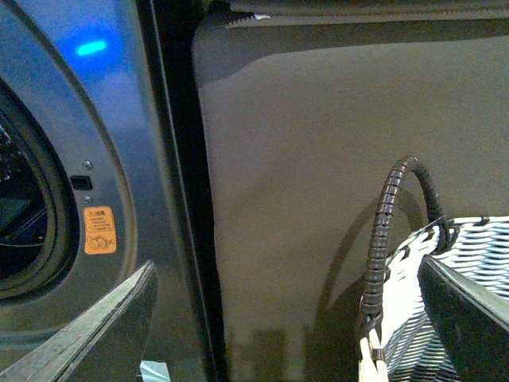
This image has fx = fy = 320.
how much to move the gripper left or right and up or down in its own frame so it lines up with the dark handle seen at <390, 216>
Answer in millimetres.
Move the gripper 76 millimetres right and 40 millimetres down.
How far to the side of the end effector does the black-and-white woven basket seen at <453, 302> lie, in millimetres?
45 millimetres right, roughly.
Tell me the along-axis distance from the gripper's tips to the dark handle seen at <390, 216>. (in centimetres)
Something like 8.8 centimetres.
